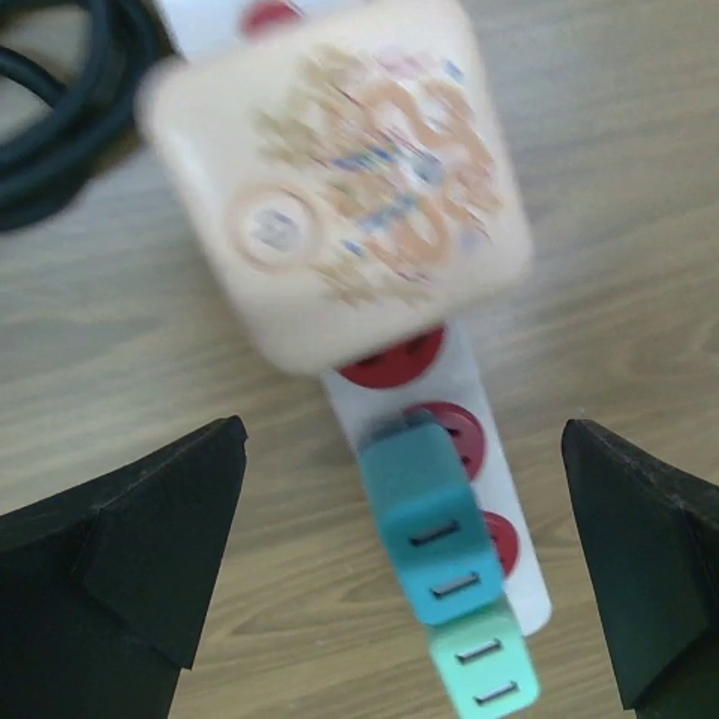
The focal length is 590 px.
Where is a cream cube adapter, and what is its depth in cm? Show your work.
Pixel: (334, 153)
Edge pixels: (198, 232), (501, 133)
Apparent size = sqrt((501 - 198)**2 + (232 - 133)**2) = 319 px
Real size ~ 5.5 cm
Distance from the camera = focal length * real size / apparent size = 590 * 5.5 / 319 = 10.2 cm
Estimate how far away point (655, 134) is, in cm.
20.2
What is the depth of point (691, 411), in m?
0.245
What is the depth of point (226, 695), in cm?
24.6
